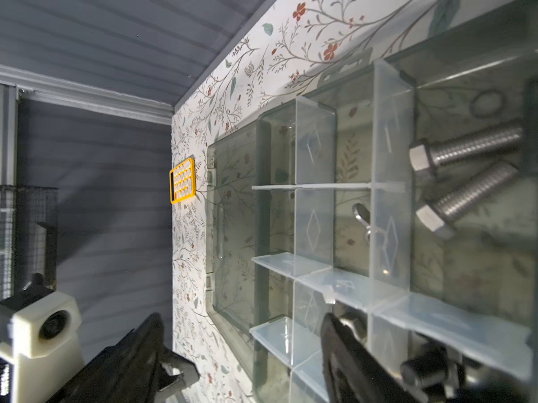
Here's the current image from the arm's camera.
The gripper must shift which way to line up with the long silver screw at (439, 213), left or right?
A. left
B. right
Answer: B
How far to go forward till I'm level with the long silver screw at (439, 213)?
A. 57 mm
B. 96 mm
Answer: A
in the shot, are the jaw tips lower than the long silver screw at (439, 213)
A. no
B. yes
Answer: B
